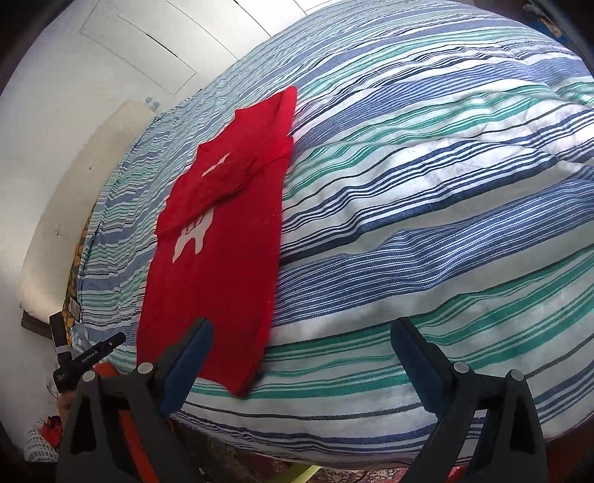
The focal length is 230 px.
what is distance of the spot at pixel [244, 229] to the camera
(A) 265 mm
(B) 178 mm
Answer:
A
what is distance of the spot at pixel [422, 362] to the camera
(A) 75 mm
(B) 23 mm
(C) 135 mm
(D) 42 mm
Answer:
A
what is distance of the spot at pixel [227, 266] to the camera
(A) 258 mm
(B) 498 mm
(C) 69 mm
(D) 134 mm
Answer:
A
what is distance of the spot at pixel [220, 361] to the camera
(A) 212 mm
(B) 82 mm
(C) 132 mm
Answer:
A
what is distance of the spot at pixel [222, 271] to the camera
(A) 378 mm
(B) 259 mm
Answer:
B
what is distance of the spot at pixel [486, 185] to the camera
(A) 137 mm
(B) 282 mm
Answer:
A
